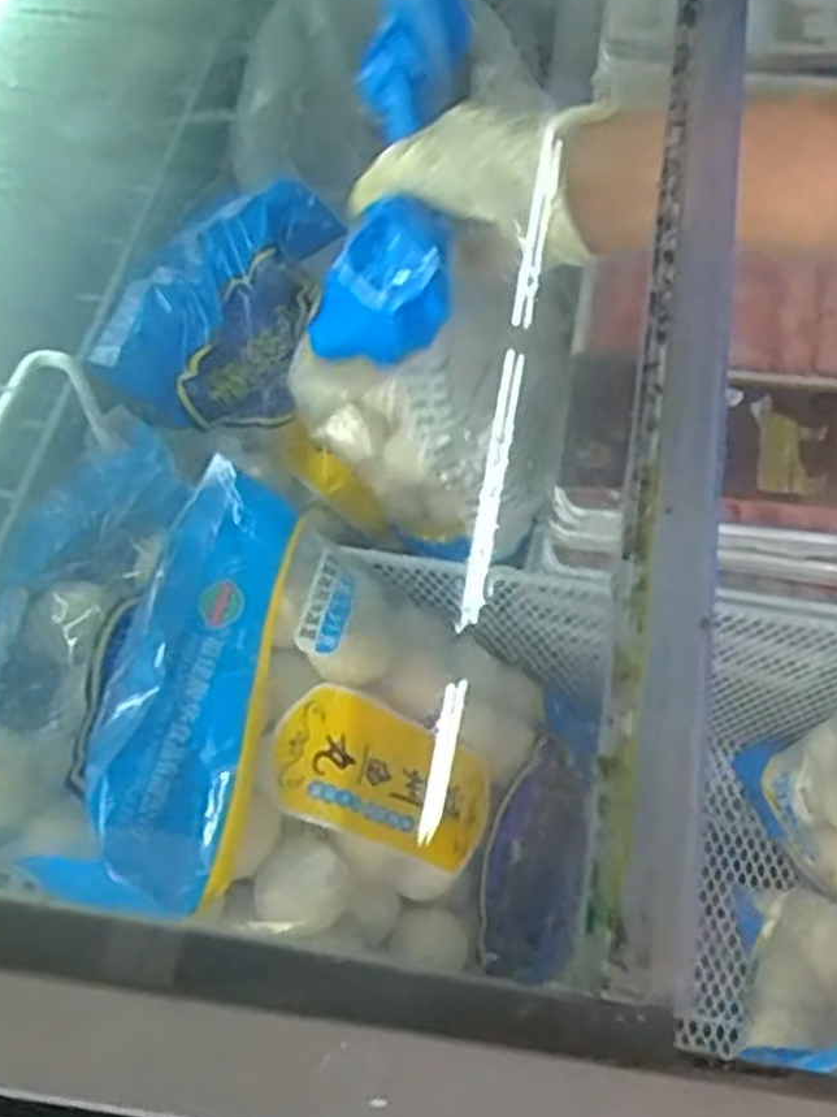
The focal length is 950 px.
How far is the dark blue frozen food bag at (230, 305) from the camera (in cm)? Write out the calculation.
Edges: (273, 182), (203, 434)
Physical span ≈ 15.9 cm
Span in pixels = √((273 − 203)² + (434 − 182)²) = 262 px
Distance = focal length × physical span / span in pixels = 950 × 15.9 / 262 = 57.7 cm
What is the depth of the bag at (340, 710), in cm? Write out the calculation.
Edges: (318, 536), (164, 917)
Physical span ≈ 22.3 cm
Span in pixels = √((318 − 164)² + (917 − 536)²) = 411 px
Distance = focal length × physical span / span in pixels = 950 × 22.3 / 411 = 51.5 cm
